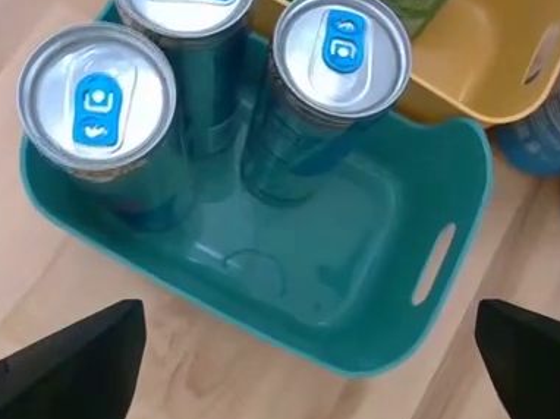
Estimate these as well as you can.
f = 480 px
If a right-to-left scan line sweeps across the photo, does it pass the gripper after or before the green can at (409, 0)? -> After.
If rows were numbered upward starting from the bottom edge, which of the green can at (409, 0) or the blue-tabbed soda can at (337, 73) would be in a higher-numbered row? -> The green can.
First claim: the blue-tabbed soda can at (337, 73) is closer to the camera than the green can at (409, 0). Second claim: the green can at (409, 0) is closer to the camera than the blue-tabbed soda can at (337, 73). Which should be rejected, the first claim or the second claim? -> The second claim.
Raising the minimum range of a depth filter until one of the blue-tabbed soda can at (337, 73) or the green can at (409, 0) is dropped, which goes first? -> The blue-tabbed soda can.
